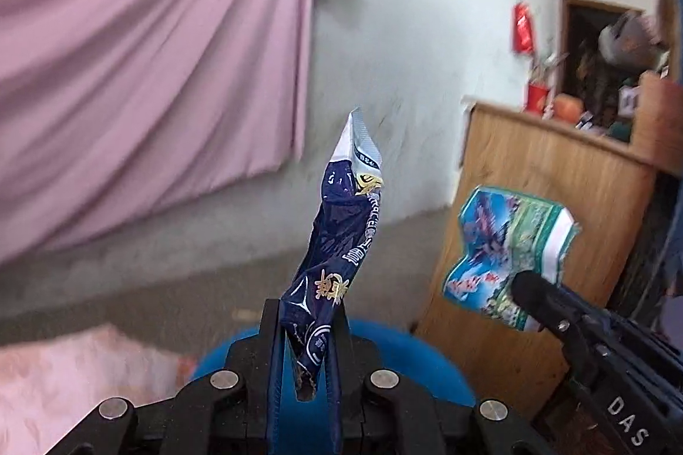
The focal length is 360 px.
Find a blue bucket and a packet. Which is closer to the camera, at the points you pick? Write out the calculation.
Blue bucket: pixel (302, 427), depth ≈ 38.3 cm
Packet: pixel (350, 191), depth ≈ 10.1 cm
Comparison: 10.1 < 38.3
Closer: packet
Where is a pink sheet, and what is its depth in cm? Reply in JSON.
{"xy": [99, 61], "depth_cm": 73.7}
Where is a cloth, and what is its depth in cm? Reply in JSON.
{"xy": [24, 408], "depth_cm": 18.9}
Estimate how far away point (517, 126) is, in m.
0.557
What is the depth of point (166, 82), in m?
0.849
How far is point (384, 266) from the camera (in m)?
1.416
